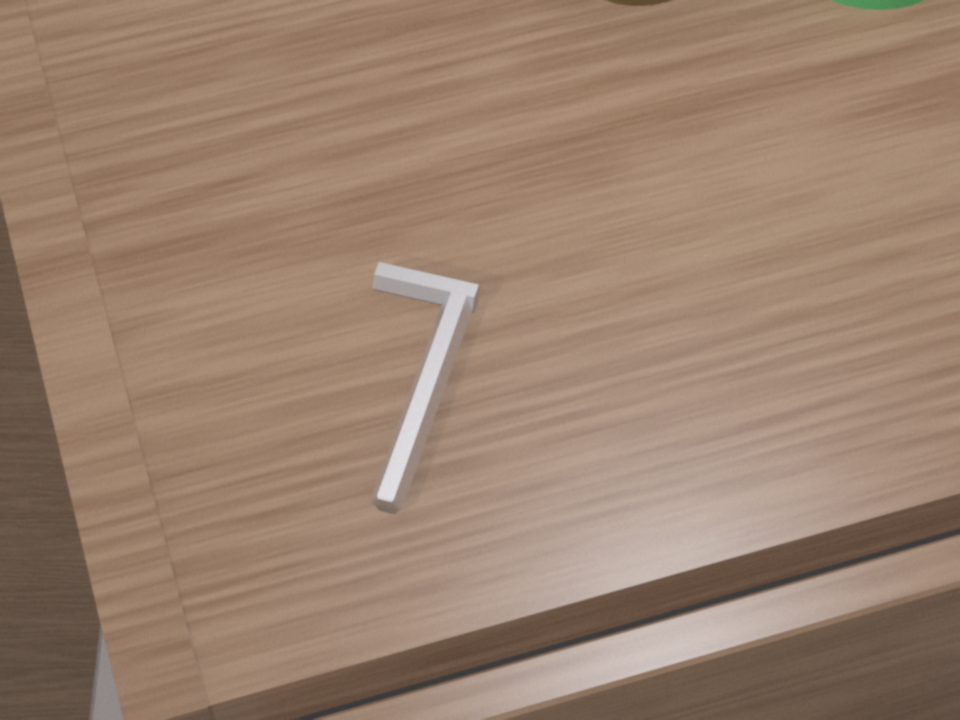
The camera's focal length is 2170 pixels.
> Which is further into the scene, point (x=41, y=389) or the hex key located at (x=427, y=375)?
point (x=41, y=389)
> Which is further into the scene, point (x=695, y=563) or point (x=27, y=345)?
point (x=27, y=345)
> What depth would a depth sensor at the camera report for point (x=872, y=254)?
49.6 cm
> What's the camera depth reading for point (x=588, y=539)?
45.5 cm
> From the camera's point of view, is point (x=242, y=504) more than 20 cm away? (yes/no)
yes
> So how far away from us is point (x=22, y=240) in this picture?
50.0 cm
